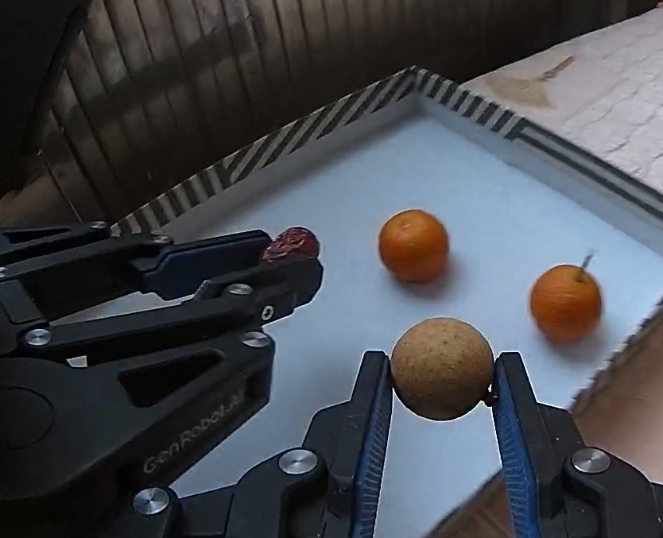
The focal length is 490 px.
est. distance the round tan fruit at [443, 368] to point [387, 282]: 5.2 inches
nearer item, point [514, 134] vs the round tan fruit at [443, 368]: the round tan fruit at [443, 368]
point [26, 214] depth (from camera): 13.3 inches
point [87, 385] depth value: 3.5 inches
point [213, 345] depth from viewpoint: 4.6 inches
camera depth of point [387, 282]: 9.4 inches
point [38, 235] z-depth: 6.0 inches
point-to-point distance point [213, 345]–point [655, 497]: 3.9 inches
